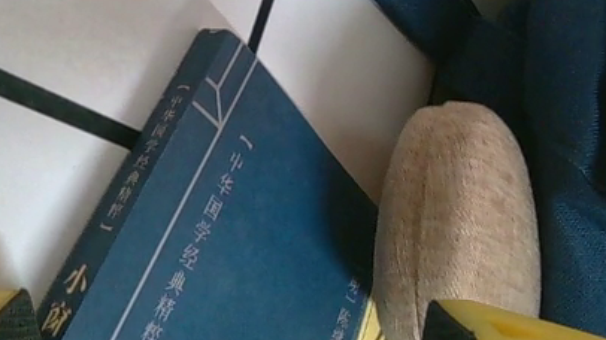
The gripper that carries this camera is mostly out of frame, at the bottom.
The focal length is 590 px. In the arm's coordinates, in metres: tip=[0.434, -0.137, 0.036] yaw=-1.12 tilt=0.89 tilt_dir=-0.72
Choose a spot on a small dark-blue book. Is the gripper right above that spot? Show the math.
Small dark-blue book: at (214, 339)
Spot straight below the gripper: (155, 294)
Error right in the image ≈ 0.014 m
Error up in the image ≈ -0.013 m
Image right, in the arm's axes = (cos(yaw), sin(yaw)) = (cos(-1.12), sin(-1.12)) = (0.436, -0.900)
Image up, in the arm's axes = (-sin(yaw), cos(yaw)) = (0.900, 0.436)
Move = error right × image right + error up × image up = 0.014 × (0.436, -0.900) + (-0.013) × (0.900, 0.436) = (-0.006, -0.018) m
New position = tip + move = (0.434, -0.137) + (-0.006, -0.018) = (0.428, -0.155) m
Distance to move = √((-0.006)² + (-0.018)²) = 0.019 m
Lined up (within 0.02 m)? 0.019 < 0.02, so yes
